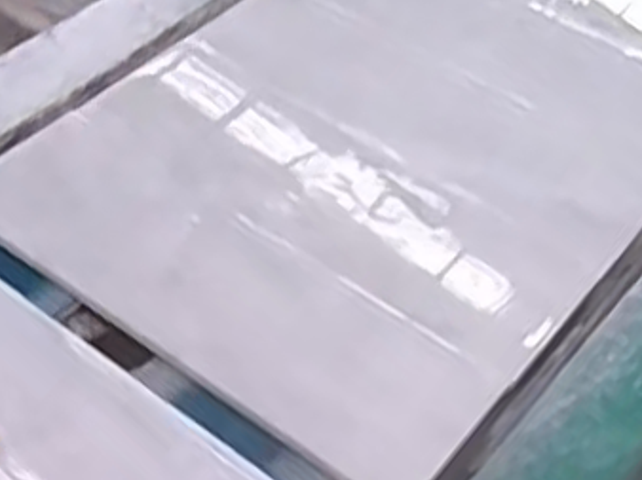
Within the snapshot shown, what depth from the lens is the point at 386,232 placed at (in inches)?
27.01

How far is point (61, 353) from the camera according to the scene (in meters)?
0.581

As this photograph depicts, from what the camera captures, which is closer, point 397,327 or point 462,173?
point 397,327

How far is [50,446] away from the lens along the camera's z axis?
54.1cm

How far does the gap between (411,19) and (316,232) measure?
8.82 inches

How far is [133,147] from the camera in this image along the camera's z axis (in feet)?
2.260

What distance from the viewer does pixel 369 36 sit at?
0.816 metres

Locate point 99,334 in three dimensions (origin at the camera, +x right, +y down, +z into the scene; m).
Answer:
(-0.115, 0.050, 0.628)

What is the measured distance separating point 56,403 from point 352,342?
15.5 centimetres

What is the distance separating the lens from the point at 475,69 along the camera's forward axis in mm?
806

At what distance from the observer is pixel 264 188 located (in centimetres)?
68.6

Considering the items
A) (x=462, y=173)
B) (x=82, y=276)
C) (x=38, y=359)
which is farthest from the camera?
(x=462, y=173)

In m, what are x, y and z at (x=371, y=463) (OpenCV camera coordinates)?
(0.024, 0.107, 0.582)

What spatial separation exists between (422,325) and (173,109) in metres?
0.203

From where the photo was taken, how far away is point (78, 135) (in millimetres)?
697

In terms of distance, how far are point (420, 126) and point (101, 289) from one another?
0.239m

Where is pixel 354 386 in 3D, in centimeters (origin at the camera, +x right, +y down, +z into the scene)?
(1.6, 7.3, 60.7)

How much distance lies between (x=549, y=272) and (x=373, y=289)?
10.2 cm

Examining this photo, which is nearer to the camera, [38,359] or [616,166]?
[38,359]

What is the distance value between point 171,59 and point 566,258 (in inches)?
10.91

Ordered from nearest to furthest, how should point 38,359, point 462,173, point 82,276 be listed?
point 38,359, point 82,276, point 462,173

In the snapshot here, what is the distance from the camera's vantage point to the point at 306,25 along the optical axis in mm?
819

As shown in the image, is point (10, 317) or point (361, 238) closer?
point (10, 317)
